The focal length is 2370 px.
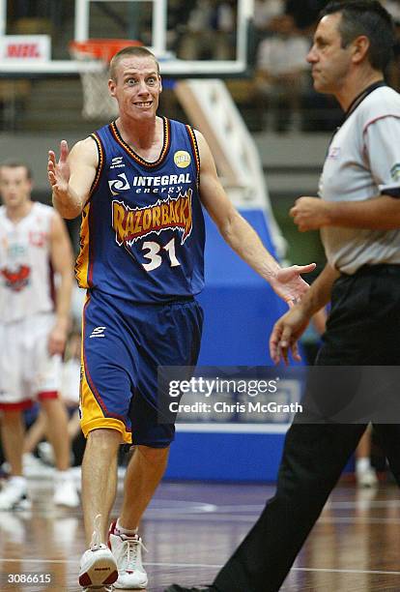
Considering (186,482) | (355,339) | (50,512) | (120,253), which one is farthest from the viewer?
(186,482)

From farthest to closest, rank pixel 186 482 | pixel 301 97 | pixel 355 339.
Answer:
1. pixel 301 97
2. pixel 186 482
3. pixel 355 339

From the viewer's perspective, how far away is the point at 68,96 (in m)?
41.5

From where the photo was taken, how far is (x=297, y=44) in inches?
1469

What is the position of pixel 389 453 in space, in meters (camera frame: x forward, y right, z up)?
(8.23, 0.66, -0.55)

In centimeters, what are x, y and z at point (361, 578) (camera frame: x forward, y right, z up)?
(1045, 71, -125)

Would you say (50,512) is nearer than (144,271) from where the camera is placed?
No

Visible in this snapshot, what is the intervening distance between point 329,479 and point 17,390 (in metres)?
9.89

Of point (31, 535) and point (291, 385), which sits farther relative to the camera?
point (291, 385)

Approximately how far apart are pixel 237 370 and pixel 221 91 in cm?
1134

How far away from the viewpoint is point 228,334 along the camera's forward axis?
69.1 ft

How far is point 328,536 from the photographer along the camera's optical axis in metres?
13.9

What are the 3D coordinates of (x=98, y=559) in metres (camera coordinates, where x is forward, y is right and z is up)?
(8.70, -0.37, -0.97)

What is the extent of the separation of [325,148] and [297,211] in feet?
101

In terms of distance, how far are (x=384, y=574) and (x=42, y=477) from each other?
1318 cm

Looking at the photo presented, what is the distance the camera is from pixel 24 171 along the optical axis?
17.7 metres

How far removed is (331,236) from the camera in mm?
8328

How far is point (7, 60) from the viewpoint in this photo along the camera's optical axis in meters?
23.1

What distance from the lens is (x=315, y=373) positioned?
816cm

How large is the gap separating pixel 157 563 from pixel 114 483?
7.47 ft

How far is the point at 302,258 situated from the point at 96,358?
35.7 m

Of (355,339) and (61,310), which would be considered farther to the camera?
(61,310)

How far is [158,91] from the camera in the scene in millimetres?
10273
